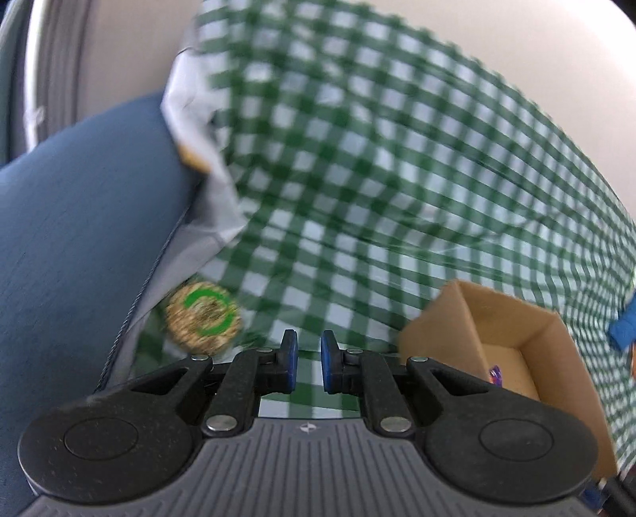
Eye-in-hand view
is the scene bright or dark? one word bright
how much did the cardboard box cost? Can't tell the box's price from a photo.
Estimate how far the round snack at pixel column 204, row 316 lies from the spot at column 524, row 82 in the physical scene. 846 millimeters
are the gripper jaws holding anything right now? no, nothing between them
